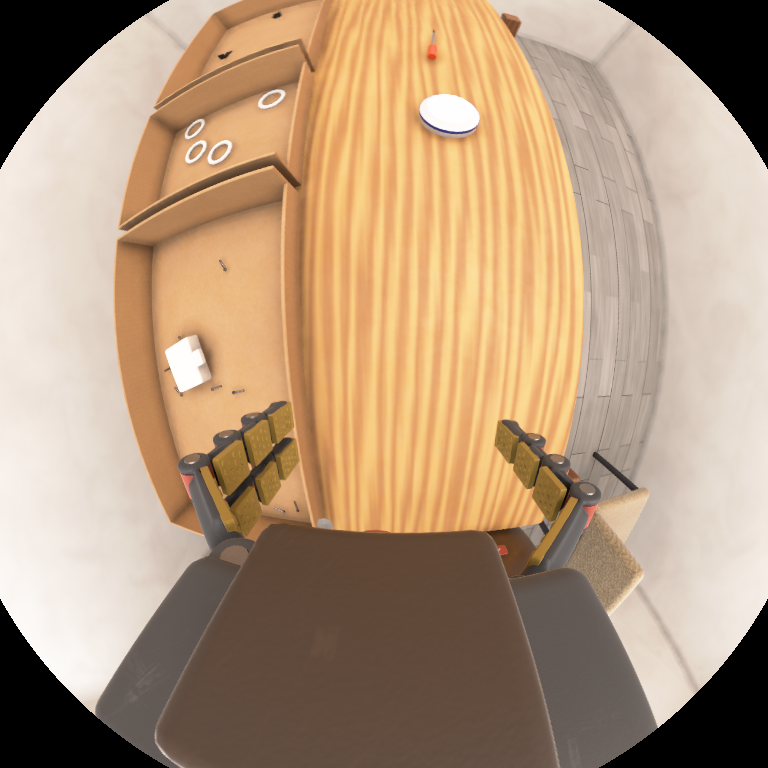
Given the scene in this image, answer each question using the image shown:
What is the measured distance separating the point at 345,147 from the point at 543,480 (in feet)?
1.787

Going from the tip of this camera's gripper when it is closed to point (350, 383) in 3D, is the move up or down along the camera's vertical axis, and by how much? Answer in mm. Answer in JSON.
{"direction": "up", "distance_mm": 33}

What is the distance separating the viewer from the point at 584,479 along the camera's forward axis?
49.39 inches

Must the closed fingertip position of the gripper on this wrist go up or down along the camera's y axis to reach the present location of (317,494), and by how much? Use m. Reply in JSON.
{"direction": "down", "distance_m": 0.189}

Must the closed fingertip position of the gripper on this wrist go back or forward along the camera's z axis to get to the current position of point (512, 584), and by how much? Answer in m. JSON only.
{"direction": "back", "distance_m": 0.129}

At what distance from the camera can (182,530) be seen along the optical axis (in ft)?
4.176

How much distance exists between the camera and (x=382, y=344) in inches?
16.78

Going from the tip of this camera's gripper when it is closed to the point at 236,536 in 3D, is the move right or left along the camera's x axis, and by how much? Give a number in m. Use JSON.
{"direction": "left", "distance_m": 0.048}

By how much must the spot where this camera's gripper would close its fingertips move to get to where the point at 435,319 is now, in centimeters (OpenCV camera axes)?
(7.5, -13.5, 24.5)

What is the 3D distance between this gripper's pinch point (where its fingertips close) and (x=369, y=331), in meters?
0.284

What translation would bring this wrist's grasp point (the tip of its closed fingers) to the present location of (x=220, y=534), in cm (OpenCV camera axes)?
(-5.3, 1.0, -11.0)

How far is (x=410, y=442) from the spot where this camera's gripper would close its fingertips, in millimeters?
311

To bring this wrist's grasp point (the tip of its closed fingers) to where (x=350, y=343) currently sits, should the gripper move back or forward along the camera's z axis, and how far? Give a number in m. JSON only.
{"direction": "forward", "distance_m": 0.263}

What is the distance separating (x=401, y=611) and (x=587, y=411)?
1.593m

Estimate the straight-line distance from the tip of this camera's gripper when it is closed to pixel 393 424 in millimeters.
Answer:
296

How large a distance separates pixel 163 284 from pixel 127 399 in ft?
0.855

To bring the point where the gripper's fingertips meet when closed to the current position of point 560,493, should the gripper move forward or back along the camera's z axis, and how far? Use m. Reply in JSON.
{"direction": "back", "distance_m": 0.082}

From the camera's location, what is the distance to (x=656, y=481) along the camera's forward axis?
0.982 metres

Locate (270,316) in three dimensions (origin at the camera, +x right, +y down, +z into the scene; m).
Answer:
(-0.196, -0.117, 0.420)

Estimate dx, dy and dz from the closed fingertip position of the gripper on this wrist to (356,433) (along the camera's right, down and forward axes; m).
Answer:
(-0.056, 0.057, 0.302)
